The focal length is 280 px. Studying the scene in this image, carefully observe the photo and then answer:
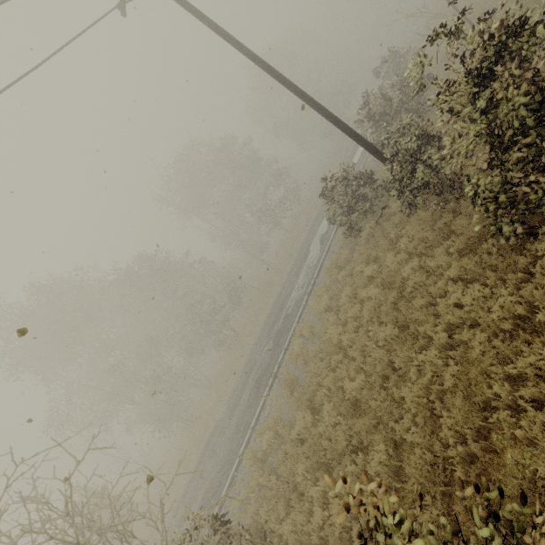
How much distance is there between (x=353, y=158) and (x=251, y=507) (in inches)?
994

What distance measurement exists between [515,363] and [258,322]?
20.1 metres

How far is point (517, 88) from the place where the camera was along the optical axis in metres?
4.34

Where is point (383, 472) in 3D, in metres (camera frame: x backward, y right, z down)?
(-5.28, 2.12, 3.80)

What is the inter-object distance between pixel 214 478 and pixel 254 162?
2718cm

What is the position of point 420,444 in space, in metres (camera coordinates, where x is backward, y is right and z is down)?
(-4.96, 2.65, 3.07)

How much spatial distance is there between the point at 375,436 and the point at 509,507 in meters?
3.18

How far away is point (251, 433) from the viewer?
12138 millimetres

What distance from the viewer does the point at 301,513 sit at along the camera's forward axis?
21.8 feet

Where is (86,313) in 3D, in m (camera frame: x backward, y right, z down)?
(-23.01, -15.20, 3.39)

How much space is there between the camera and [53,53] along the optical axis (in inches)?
299

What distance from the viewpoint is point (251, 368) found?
1698 cm

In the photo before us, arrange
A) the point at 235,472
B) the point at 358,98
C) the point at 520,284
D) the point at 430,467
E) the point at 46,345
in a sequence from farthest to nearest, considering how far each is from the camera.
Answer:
the point at 358,98 → the point at 46,345 → the point at 235,472 → the point at 520,284 → the point at 430,467

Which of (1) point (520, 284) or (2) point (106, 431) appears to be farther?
(2) point (106, 431)

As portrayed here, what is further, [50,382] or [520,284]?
[50,382]

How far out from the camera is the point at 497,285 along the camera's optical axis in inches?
218

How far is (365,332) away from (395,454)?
141 inches

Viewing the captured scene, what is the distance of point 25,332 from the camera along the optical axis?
1.53 meters

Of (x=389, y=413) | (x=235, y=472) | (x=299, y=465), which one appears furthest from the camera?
(x=235, y=472)

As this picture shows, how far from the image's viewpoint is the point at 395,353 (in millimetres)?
6516

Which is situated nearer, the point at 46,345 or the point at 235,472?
the point at 235,472
